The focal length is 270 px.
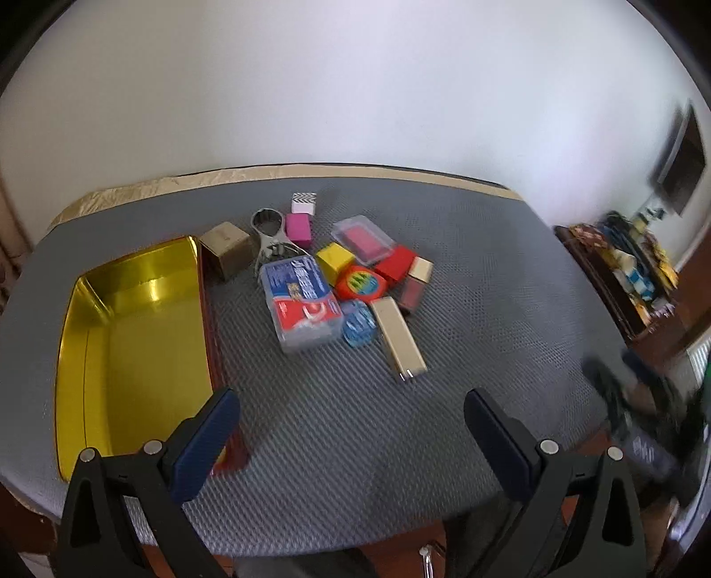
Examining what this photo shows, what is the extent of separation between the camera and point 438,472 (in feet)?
0.613

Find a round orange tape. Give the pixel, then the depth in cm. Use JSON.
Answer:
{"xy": [360, 282], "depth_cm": 26.7}

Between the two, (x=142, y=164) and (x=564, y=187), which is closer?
(x=142, y=164)

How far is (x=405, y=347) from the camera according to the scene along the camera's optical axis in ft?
0.765

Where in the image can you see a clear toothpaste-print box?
[302,303]

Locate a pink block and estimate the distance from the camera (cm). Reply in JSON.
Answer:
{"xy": [298, 228], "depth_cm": 32.0}

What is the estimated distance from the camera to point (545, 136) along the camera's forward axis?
0.484 m

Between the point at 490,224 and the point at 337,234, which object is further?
the point at 490,224

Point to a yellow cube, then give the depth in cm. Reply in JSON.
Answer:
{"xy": [334, 259], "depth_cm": 26.9}

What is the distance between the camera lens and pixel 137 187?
38.5cm

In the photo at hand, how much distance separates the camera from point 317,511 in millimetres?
159

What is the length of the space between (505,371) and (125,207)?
0.634m

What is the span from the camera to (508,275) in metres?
0.355

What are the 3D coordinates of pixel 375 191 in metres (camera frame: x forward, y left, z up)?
(0.437, -0.043, 0.196)

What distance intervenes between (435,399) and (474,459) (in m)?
0.069

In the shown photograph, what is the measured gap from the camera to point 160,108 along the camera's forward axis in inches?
12.14

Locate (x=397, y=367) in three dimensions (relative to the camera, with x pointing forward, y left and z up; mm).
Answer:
(228, -40, -53)

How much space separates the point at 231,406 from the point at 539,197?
3.103 feet

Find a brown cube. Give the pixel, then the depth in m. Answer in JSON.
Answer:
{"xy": [225, 250], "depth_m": 0.251}

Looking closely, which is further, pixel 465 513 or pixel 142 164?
pixel 142 164

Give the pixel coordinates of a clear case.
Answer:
(362,238)

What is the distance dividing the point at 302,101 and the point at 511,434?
0.543 m

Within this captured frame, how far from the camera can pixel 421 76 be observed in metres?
0.372
